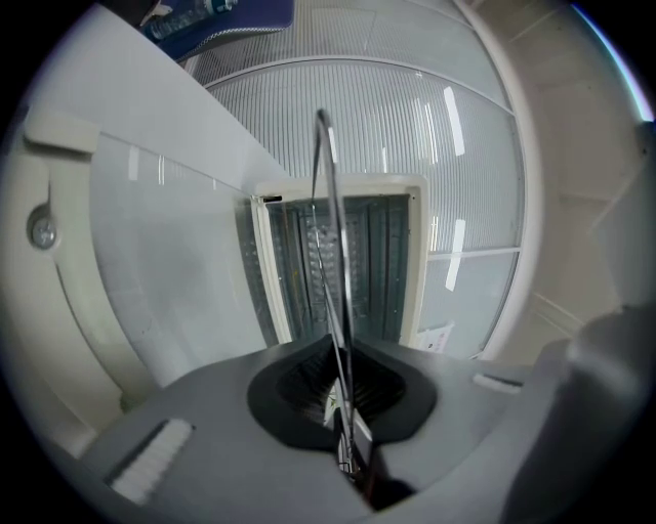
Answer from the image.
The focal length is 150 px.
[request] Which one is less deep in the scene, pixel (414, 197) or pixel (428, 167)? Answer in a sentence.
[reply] Of pixel (414, 197) and pixel (428, 167), the camera is closer to pixel (414, 197).
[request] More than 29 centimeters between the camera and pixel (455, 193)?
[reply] yes
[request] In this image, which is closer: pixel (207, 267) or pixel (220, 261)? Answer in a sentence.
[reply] Of pixel (207, 267) and pixel (220, 261), the one in front from the camera's view is pixel (207, 267).
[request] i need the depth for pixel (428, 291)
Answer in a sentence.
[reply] In this image, the depth of pixel (428, 291) is roughly 80.0 centimeters.
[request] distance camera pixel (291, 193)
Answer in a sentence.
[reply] The image puts pixel (291, 193) at a depth of 19.1 centimeters.
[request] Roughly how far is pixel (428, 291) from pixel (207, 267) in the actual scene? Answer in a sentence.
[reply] The actual distance between pixel (428, 291) and pixel (207, 267) is close to 98.2 centimeters.
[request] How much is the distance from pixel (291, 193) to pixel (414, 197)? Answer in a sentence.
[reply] A straight line from pixel (291, 193) to pixel (414, 197) would be 17.1 centimeters long.
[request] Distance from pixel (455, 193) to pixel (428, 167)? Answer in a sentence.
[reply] The Euclidean distance from pixel (428, 167) to pixel (455, 193) measures 21.1 centimeters.
